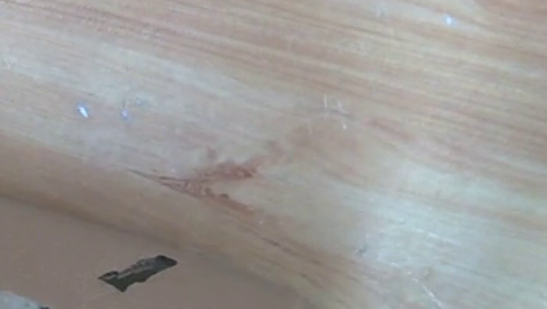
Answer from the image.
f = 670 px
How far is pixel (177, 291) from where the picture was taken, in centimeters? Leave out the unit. 12.4
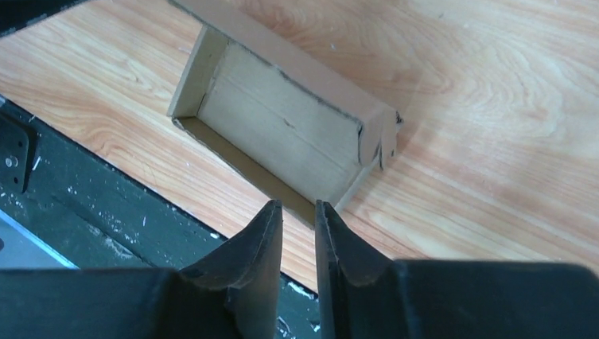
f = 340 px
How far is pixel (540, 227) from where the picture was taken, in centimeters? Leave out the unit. 19.1
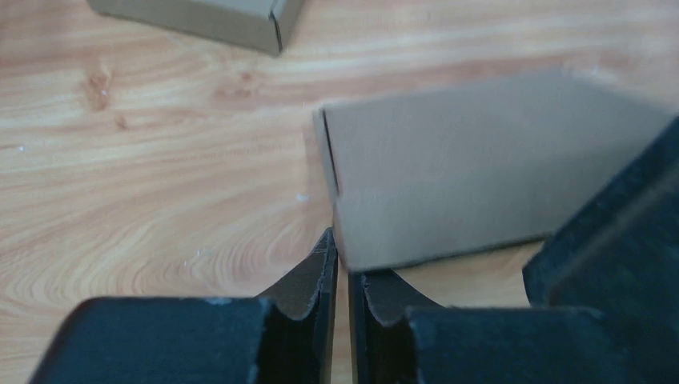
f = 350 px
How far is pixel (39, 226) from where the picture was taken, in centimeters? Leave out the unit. 18.5
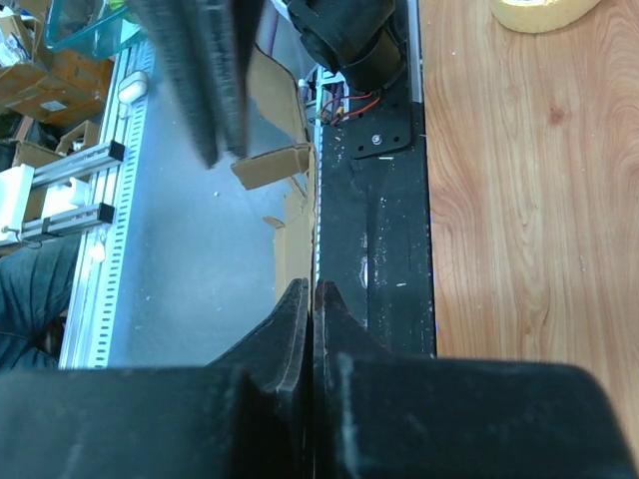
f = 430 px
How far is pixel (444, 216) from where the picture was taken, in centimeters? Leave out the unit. 40.3
